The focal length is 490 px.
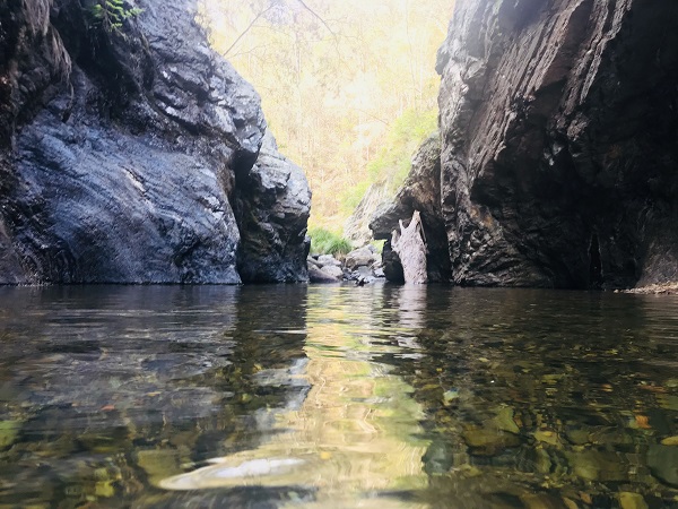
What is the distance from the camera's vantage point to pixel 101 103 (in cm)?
934

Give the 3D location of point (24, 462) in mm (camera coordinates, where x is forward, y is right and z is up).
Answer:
(810, -523, -345)

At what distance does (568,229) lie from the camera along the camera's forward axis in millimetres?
10141

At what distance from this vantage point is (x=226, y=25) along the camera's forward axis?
62.1ft

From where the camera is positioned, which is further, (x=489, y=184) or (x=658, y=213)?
(x=489, y=184)

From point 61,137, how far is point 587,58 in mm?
8552

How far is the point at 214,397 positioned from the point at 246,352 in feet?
2.38

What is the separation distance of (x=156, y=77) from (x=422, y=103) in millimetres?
20051

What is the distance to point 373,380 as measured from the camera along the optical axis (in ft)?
4.97

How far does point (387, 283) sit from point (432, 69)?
108 feet

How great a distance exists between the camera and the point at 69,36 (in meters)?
8.87

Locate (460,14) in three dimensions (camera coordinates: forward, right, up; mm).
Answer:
(13156, 3281, 6485)

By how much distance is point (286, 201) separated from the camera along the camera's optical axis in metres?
14.8

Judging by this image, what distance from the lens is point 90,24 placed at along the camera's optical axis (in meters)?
9.03

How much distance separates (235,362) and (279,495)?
1098 millimetres

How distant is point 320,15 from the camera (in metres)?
14.2

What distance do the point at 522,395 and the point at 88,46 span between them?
1044cm

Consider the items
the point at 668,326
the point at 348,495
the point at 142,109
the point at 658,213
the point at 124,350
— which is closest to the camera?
the point at 348,495

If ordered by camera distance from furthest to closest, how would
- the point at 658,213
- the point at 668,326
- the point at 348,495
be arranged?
the point at 658,213
the point at 668,326
the point at 348,495

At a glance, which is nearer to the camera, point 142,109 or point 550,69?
point 550,69

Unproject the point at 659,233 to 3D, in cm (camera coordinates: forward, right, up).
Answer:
(801, 527, 34)

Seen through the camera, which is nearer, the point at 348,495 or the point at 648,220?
the point at 348,495

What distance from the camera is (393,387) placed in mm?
1430
